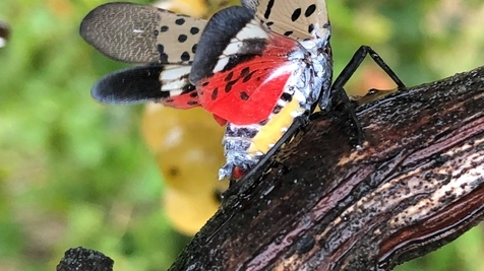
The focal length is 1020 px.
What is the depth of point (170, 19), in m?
0.129
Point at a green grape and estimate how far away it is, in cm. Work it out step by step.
Location: (184, 146)
Opposite edges: (155, 104), (214, 190)
Size in the image = √((214 − 155)² + (190 − 104)²) = 104 px
Actual size ≈ 1.6 cm
Depth = focal length × actual size / size in the image = 1020 × 1.6 / 104 = 15.7 cm
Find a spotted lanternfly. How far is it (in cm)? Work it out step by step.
Location: (233, 47)
Opposite edges: (96, 98), (324, 10)
Size in the image = √((324 − 96)² + (98 − 10)²) = 244 px
Actual size ≈ 2.9 cm
Depth = focal length × actual size / size in the image = 1020 × 2.9 / 244 = 12.1 cm
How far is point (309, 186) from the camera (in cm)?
10.6
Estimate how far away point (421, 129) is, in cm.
10.8
